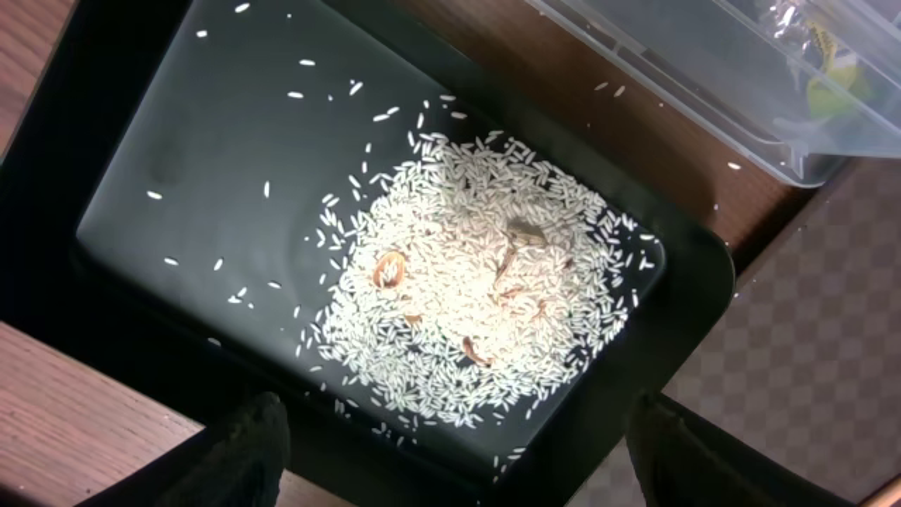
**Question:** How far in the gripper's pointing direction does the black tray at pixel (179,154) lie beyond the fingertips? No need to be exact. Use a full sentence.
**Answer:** Looking down the gripper's axis, the fingertips are behind the black tray at pixel (179,154) by 0.13 m.

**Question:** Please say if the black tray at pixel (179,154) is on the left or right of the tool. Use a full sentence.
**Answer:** In the photo, the black tray at pixel (179,154) is found to the left of the gripper.

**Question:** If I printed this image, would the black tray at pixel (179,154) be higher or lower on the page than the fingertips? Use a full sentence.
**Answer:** In the image, the black tray at pixel (179,154) appears higher than the fingertips.

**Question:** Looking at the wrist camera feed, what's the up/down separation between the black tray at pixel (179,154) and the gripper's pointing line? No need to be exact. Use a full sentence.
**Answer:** Relative to where the jaws point in the wrist view, the black tray at pixel (179,154) is 0.02 m up.

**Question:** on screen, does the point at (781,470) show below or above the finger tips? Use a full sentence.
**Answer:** The point at (781,470) appears below the finger tips in the photo.

